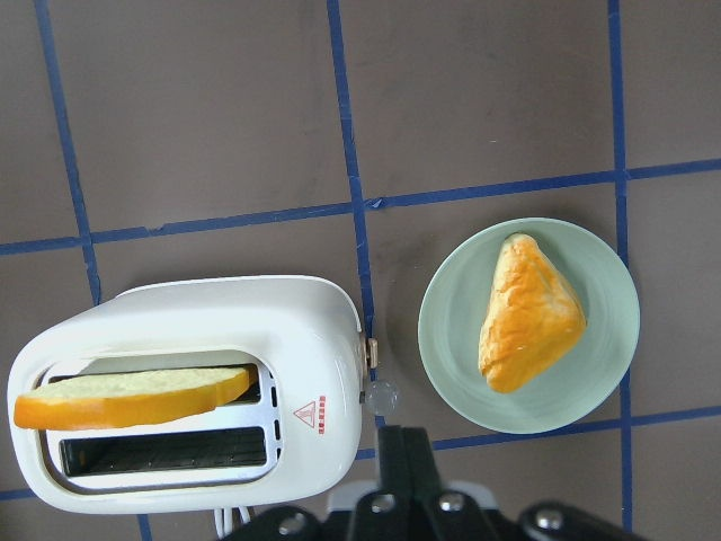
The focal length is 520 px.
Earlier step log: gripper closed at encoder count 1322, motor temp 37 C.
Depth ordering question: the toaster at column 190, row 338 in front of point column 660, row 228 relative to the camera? Yes.
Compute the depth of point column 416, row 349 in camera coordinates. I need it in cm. Approx. 49.1 cm.
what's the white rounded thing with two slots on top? It's a two-slot toaster.
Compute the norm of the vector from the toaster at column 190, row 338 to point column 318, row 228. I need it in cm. Approx. 18.2 cm.
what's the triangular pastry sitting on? A pale green plate
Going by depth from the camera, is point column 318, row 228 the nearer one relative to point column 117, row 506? No.
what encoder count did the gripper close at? The gripper closed at encoder count 1322.
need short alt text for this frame A white toaster holding a slice of bread beside a pastry on a round plate, on a tiled surface with blue lines.
